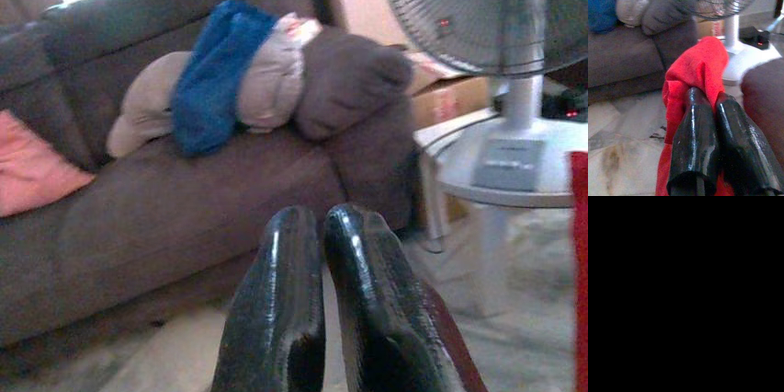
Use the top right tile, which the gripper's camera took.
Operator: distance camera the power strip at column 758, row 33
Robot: Its depth is about 71.9 cm.
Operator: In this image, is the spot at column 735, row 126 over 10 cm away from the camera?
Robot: No.
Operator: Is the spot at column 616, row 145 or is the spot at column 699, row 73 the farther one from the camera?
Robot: Farther: the spot at column 616, row 145
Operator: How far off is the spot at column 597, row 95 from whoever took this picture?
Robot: Around 106.1 cm.
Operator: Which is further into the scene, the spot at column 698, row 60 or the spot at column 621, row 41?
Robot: The spot at column 621, row 41, it's more distant.
